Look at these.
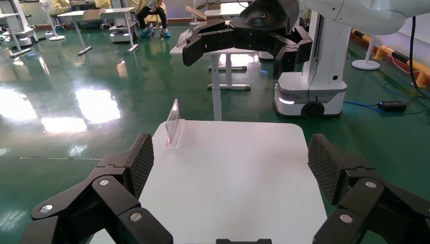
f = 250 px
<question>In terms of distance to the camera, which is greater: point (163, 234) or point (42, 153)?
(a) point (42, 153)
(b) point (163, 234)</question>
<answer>a</answer>
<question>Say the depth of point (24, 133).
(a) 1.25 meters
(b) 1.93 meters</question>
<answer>b</answer>
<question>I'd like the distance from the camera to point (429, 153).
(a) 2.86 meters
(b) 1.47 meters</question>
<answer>b</answer>
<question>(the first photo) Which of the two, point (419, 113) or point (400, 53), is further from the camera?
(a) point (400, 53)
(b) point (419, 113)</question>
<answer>a</answer>
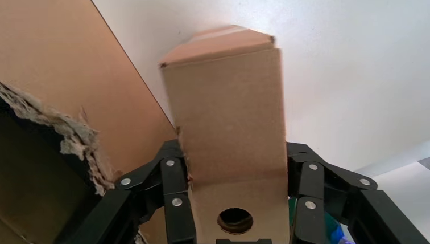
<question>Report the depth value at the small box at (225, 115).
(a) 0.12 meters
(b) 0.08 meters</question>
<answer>a</answer>
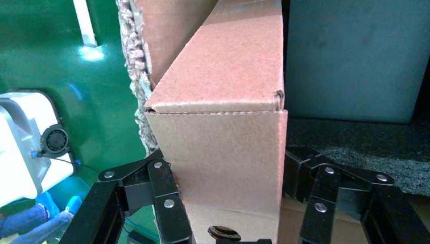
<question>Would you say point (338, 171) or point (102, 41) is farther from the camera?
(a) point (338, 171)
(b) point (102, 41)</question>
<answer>b</answer>
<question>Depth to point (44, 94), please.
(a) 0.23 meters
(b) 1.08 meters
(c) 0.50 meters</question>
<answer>b</answer>
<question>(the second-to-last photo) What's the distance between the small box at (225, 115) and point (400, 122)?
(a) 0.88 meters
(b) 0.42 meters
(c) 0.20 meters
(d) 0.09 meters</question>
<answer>b</answer>
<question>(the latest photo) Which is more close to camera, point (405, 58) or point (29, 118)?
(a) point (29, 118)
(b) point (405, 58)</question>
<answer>b</answer>
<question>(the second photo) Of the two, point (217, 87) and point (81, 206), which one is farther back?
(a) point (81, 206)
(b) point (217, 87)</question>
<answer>a</answer>
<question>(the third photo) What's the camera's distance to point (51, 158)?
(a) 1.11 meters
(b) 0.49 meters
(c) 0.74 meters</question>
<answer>a</answer>
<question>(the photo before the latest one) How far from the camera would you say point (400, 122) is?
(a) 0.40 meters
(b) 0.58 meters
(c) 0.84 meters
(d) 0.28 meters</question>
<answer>a</answer>
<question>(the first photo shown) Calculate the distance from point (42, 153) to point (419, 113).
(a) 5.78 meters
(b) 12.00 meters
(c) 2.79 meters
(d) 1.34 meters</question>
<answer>c</answer>
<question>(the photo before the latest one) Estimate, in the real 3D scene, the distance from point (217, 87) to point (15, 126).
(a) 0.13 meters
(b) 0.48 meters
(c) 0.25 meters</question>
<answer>b</answer>
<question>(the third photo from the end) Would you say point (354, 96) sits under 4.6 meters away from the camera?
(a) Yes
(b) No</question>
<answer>a</answer>
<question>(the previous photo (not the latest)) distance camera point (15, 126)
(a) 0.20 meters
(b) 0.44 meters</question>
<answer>b</answer>
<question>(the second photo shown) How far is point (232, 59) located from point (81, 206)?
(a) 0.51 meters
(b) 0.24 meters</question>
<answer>a</answer>
